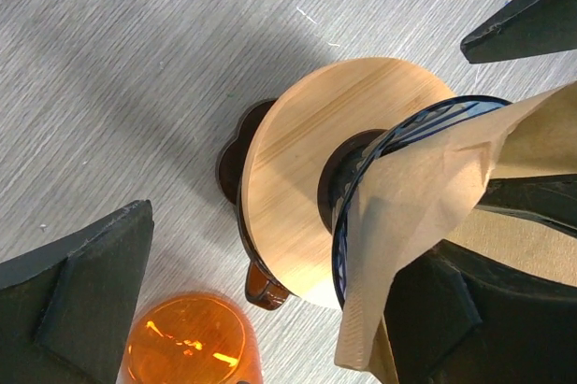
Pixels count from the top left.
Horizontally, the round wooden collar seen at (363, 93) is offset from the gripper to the right.
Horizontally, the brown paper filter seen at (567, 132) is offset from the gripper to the right.
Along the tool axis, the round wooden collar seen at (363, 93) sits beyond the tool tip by 2.2 inches.
